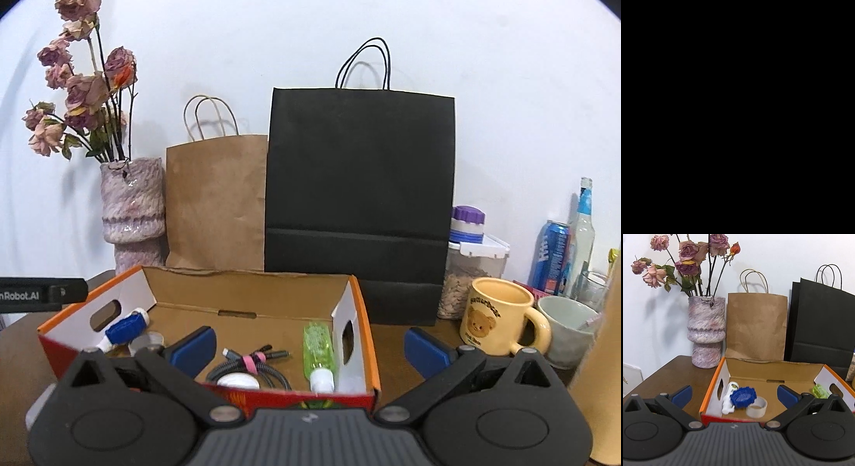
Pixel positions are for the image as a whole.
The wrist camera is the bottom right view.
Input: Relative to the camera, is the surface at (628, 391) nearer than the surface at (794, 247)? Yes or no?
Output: No.
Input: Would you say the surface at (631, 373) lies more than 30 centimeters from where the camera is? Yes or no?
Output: Yes.
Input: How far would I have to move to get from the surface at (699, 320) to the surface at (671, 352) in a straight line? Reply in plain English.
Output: That's roughly 30.7 centimeters.
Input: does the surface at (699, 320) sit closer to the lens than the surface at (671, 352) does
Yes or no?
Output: Yes.
